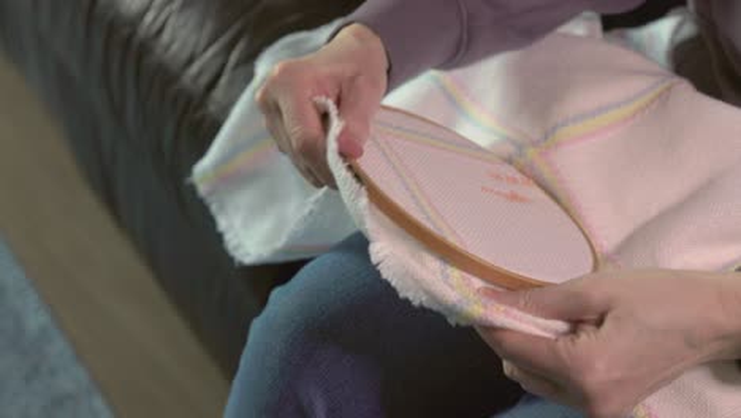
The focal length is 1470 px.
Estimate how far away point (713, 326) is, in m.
1.112
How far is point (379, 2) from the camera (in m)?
1.336
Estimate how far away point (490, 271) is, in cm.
105.6
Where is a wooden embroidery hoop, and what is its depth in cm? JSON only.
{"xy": [444, 243], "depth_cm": 103.1}
